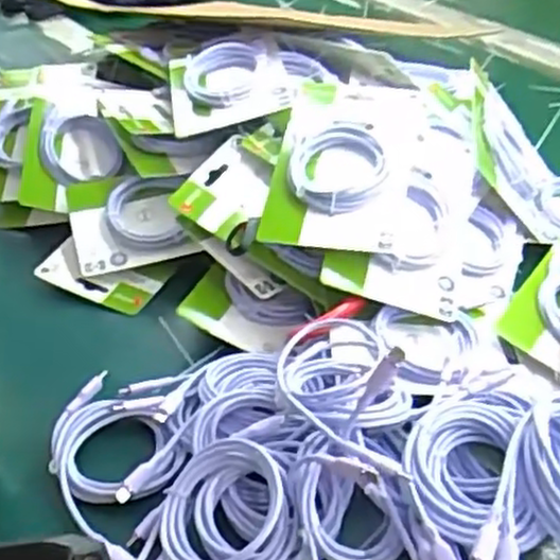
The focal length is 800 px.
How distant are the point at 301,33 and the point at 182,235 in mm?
246

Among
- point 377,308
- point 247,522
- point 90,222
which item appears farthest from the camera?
point 90,222

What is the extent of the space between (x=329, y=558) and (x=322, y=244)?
224mm

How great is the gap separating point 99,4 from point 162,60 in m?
0.49

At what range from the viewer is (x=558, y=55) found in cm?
102.3

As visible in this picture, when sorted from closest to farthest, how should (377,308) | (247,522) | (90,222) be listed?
(247,522) < (377,308) < (90,222)

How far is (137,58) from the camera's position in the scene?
2.634ft

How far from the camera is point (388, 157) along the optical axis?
2.036 ft

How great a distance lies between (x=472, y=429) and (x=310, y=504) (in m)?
0.11

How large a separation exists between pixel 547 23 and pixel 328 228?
0.96 meters

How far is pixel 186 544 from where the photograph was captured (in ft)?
1.45

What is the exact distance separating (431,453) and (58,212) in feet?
1.36

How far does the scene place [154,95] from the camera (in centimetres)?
77.7

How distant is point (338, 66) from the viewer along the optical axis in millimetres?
777

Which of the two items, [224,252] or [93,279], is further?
[93,279]

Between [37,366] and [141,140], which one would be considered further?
[141,140]

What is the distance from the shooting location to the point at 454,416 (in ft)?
1.52

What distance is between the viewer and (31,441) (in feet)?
1.92

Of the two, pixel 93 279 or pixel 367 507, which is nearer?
pixel 367 507

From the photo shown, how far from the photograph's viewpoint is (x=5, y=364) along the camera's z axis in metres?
0.62

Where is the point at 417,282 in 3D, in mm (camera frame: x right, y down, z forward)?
(98, 3, 578)

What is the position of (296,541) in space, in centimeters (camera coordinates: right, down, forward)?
(0.9, 14.7, 43.8)

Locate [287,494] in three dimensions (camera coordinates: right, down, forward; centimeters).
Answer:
(0.4, 12.2, 44.4)
